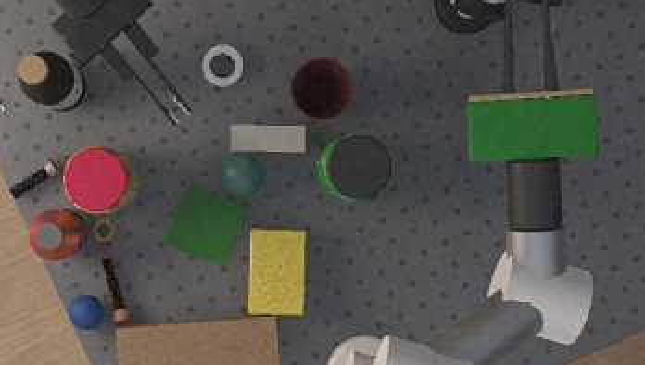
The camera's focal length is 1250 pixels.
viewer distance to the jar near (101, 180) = 4.6 feet
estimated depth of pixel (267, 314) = 4.9 feet
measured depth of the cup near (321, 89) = 5.1 feet
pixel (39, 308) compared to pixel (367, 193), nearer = pixel (367, 193)
